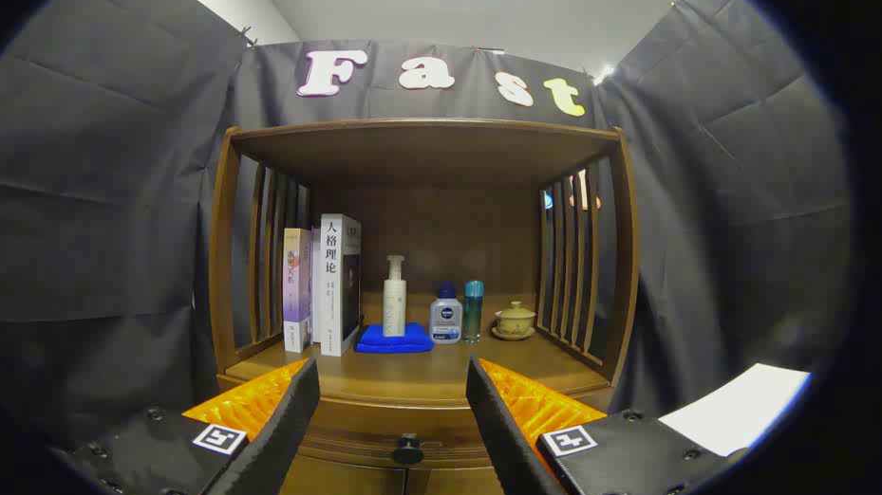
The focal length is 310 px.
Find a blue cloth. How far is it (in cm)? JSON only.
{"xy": [375, 342], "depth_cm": 55.6}
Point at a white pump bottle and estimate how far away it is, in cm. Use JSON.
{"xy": [396, 285], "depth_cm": 61.9}
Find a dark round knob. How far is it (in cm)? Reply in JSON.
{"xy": [408, 453], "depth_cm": 31.7}
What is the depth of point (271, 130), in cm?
40.8
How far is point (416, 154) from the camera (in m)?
0.50
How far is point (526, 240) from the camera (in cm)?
74.1
